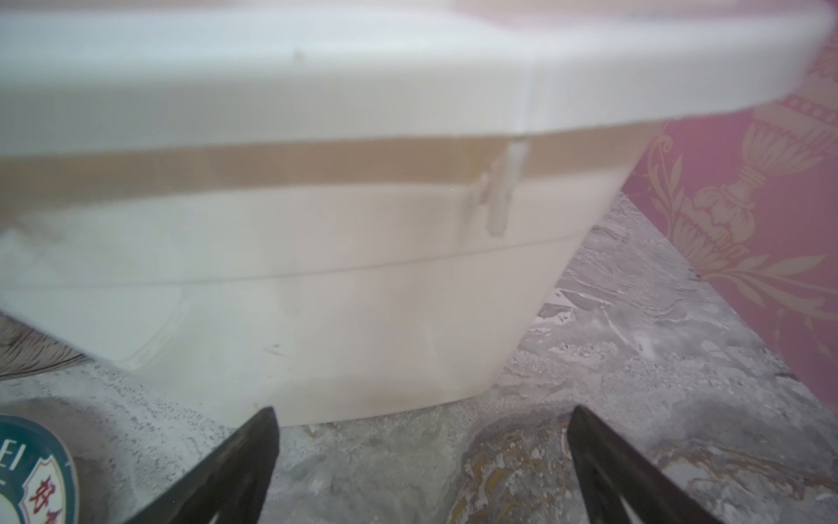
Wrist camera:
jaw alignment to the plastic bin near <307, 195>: Left: 2.1 centimetres and up: 7.3 centimetres
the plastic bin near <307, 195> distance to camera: 5.5 centimetres
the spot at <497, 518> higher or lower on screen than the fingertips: Lower
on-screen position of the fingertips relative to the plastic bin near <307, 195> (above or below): Below
